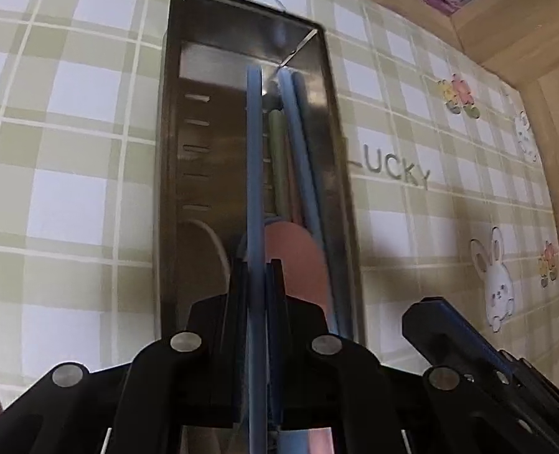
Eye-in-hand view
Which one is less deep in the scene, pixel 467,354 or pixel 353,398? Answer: pixel 353,398
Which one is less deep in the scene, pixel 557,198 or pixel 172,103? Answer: pixel 172,103
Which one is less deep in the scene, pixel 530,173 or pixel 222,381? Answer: pixel 222,381
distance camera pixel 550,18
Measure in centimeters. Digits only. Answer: 34.0
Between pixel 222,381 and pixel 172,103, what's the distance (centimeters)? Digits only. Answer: 11.5
